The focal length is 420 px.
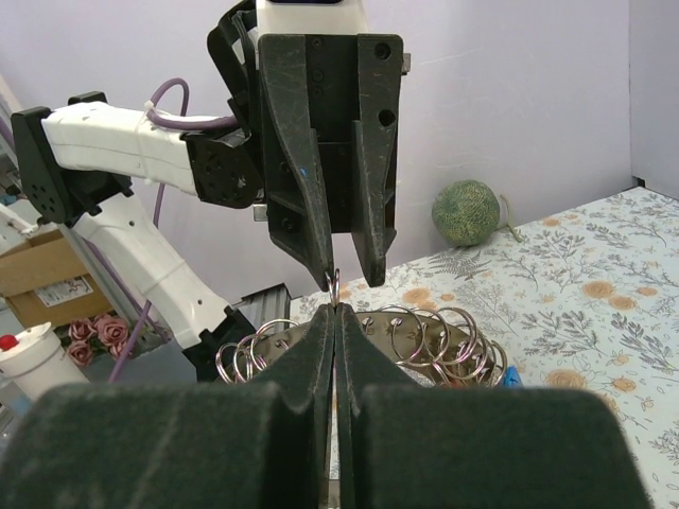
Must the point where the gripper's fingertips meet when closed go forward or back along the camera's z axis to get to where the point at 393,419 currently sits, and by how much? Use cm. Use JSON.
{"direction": "back", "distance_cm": 11.6}

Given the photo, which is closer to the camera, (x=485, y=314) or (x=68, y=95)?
(x=485, y=314)

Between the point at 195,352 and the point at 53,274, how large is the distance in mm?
584

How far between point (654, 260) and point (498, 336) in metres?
0.262

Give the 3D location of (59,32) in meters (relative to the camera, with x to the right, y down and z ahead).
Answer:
(-0.430, -0.348, 0.633)

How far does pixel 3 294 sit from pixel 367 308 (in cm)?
81.5

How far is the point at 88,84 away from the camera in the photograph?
0.667 metres

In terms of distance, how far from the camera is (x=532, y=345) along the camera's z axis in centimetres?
52.6

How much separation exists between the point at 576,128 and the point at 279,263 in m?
0.631

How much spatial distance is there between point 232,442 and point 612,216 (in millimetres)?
846

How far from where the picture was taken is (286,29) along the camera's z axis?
199mm

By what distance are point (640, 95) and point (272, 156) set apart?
2.708 ft

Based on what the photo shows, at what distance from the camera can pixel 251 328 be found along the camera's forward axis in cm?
54.4

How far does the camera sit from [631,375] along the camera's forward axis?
444 millimetres

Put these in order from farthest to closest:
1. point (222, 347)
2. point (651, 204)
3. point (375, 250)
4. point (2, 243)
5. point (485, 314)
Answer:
point (2, 243)
point (651, 204)
point (485, 314)
point (222, 347)
point (375, 250)

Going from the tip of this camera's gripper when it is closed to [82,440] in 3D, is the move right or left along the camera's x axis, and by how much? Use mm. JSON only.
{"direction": "left", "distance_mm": 19}

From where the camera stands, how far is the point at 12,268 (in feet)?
2.883

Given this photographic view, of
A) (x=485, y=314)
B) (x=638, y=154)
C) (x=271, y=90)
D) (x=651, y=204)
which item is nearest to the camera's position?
(x=271, y=90)

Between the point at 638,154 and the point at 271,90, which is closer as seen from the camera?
the point at 271,90

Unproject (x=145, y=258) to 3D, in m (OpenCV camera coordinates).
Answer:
(-0.225, -0.001, 0.481)

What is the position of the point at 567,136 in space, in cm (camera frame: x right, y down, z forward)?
(43.4, -23.5, 79.0)

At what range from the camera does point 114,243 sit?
469 millimetres

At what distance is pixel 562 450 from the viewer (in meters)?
0.031

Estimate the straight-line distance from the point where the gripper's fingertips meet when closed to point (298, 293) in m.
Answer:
0.739

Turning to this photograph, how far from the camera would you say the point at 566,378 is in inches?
18.46

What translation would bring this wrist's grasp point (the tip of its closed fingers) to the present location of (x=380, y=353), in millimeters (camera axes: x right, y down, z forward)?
(11, 3, -52)

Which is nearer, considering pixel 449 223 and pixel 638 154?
pixel 449 223
